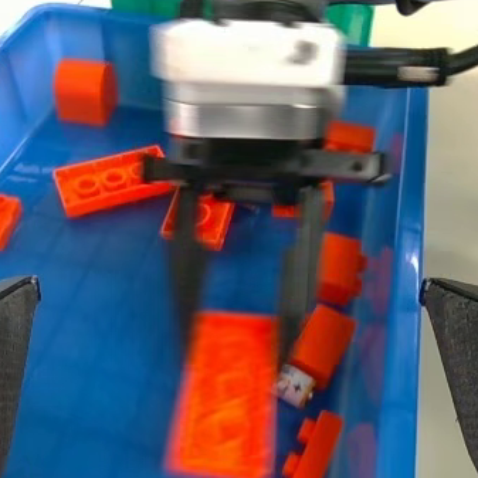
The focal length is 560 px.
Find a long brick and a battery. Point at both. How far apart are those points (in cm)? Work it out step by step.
Long brick: at (223, 393), depth ≈ 21.8 cm
Battery: at (295, 385), depth ≈ 21.9 cm
Difference across the image ≈ 2.9 cm
Depth difference = 21.9 − 21.8 = 0.1 cm
Total distance = √(difference across the image² + depth difference²) = √(2.9² + 0.1²) = 2.9 cm
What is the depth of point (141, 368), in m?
0.238
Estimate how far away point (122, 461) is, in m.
0.212
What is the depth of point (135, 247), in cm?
28.2
